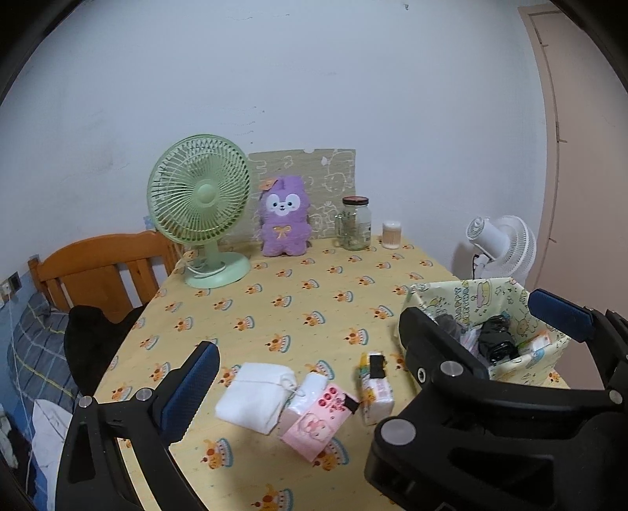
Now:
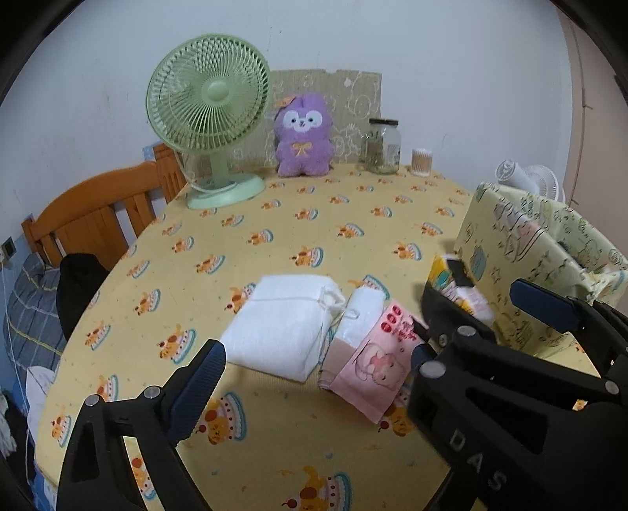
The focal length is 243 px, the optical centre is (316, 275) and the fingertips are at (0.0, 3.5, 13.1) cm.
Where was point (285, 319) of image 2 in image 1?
[257, 395]
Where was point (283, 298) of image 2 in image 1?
[256, 381]
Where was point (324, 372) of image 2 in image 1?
[279, 429]
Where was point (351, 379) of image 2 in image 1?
[295, 434]
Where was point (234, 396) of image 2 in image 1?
[225, 441]
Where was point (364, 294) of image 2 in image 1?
[312, 378]
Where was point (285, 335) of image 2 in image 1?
[256, 406]
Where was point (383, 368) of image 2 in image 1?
[317, 428]
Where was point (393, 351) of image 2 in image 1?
[325, 418]
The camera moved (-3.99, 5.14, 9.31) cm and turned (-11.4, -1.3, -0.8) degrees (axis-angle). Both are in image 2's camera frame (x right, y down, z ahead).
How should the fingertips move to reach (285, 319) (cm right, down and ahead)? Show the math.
Same point in image 1: (257, 395)
Lens distortion: too large to triangulate
Estimated depth ≈ 16.8 cm
Right of the camera = (x − centre x) × depth / focal length = (285 − 316) × 16.8 / 243 = -2.1 cm
Down from the camera = (y − centre y) × depth / focal length = (319 − 275) × 16.8 / 243 = 3.0 cm
Offset = (right, down, depth) − fingertips = (-2.1, 3.0, 16.8) − (0.0, 3.5, 13.1) = (-2.1, -0.5, 3.7) cm
Would closing now pinch that exact spot? no
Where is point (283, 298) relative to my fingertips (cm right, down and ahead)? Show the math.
Same point in image 1: (256, 381)
Lens distortion: too large to triangulate
Estimated depth ≈ 18.5 cm
Right of the camera = (x − centre x) × depth / focal length = (283 − 316) × 18.5 / 243 = -2.5 cm
Down from the camera = (y − centre y) × depth / focal length = (298 − 275) × 18.5 / 243 = 1.8 cm
Offset = (right, down, depth) − fingertips = (-2.5, 1.8, 18.5) − (0.0, 3.5, 13.1) = (-2.5, -1.7, 5.4) cm
Would closing now pinch that exact spot? no
